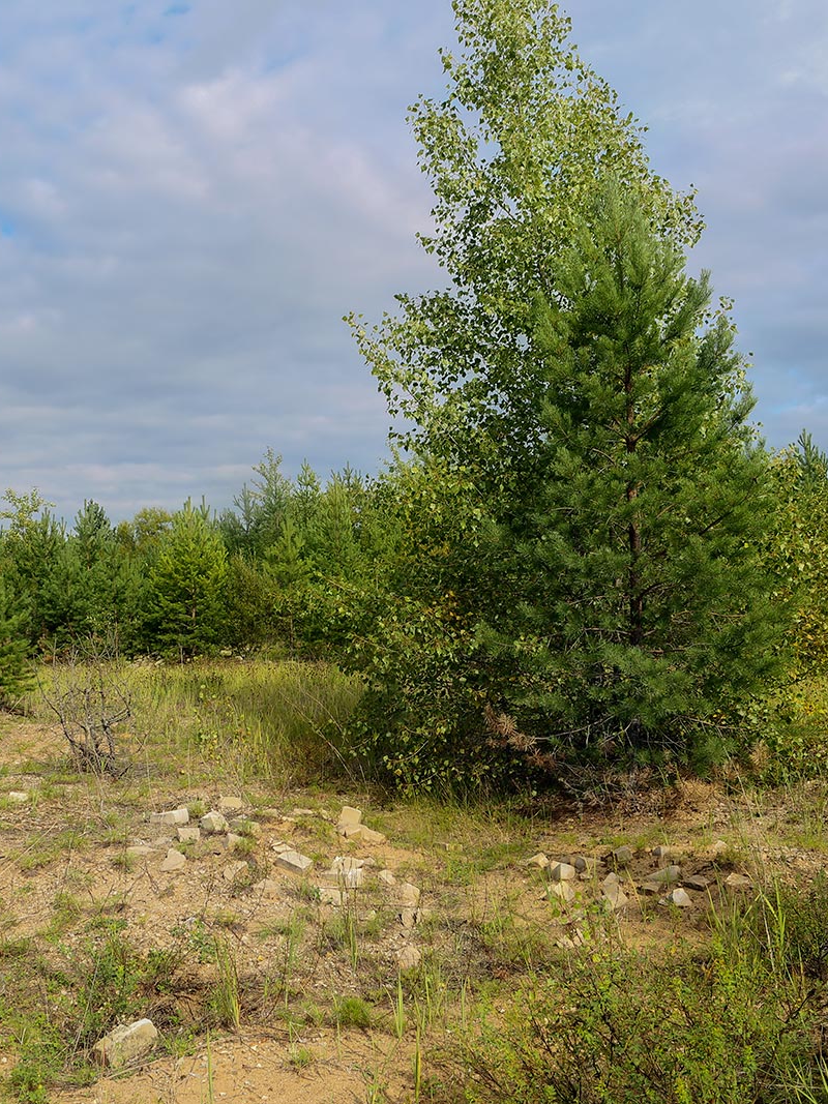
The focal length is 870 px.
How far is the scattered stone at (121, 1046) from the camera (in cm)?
444.9
